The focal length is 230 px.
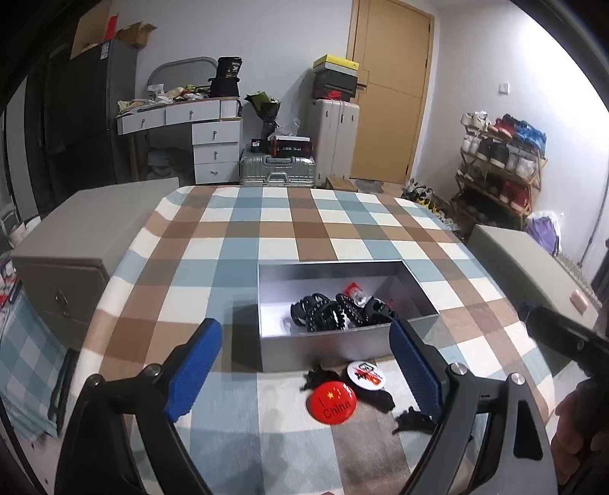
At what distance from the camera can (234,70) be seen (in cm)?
115.5

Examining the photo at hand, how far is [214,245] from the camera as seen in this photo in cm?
38.2

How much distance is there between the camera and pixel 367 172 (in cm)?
225.4

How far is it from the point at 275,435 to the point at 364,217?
0.473m

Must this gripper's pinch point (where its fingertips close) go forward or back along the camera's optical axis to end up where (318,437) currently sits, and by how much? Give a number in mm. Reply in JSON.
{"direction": "forward", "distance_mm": 35}

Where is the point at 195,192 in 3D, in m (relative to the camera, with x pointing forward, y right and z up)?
(0.537, -0.282, 0.173)

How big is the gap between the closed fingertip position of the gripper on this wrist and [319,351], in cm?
8.8

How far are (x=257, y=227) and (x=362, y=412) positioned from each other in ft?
1.194

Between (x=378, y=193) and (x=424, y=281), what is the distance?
6.007 feet

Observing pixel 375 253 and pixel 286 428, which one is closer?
pixel 286 428

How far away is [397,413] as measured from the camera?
18.5cm

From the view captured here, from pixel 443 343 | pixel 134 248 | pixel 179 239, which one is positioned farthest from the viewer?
pixel 179 239

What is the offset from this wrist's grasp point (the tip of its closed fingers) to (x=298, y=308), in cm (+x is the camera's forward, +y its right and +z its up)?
(12.3, -0.7, -1.9)

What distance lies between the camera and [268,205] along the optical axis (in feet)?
1.738

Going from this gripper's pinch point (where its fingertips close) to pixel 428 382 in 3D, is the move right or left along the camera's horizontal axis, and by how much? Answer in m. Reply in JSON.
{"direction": "right", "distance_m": 0.042}

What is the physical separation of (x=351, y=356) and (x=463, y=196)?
1840mm

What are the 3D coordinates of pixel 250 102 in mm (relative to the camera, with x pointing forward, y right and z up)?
(1579, -453, 1293)

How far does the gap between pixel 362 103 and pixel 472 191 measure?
4.132ft

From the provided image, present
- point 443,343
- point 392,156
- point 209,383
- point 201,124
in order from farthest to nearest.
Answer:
1. point 392,156
2. point 201,124
3. point 443,343
4. point 209,383

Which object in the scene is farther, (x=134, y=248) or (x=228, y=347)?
(x=134, y=248)

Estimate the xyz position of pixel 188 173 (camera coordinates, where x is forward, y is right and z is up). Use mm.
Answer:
(1611, -926, 692)

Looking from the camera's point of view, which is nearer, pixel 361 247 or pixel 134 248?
pixel 134 248

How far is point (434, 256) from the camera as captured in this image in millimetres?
426

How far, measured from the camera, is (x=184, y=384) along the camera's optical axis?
0.217 feet

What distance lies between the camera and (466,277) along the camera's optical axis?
0.380 metres

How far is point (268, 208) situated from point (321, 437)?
453 millimetres

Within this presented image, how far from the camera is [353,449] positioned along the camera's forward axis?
0.155 m
